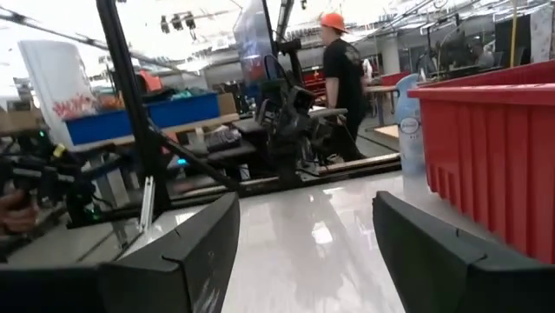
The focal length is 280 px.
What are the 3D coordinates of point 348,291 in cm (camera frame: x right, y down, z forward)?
(9.5, 18.0, 37.2)

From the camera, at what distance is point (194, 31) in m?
4.77

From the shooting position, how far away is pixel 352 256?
1.477 feet

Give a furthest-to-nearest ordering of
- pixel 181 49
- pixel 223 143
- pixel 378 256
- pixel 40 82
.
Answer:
pixel 181 49 > pixel 40 82 > pixel 223 143 > pixel 378 256

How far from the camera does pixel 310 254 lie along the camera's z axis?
477mm

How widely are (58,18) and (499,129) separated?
17.594 ft

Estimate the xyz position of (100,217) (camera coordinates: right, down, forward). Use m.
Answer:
(-0.446, 0.154, 0.702)

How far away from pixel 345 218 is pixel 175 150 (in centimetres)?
47.9

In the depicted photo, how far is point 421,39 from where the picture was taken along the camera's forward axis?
15.355 feet

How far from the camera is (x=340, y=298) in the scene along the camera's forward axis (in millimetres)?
363

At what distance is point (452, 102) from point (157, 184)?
711 millimetres

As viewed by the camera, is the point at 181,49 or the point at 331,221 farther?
the point at 181,49

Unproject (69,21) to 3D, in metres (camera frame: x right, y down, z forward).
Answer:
(-3.023, -1.959, 4.048)

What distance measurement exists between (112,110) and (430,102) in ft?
8.35

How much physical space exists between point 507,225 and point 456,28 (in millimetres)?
4974

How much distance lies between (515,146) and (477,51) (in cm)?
480.1

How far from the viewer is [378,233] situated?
0.10 m

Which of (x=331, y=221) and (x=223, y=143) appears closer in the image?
(x=331, y=221)

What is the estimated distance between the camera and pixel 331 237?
520 millimetres

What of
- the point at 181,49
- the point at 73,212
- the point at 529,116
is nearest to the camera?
the point at 529,116

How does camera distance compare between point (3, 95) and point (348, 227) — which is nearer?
point (348, 227)

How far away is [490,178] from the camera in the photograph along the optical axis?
36.8 cm

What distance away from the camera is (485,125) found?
0.35 m
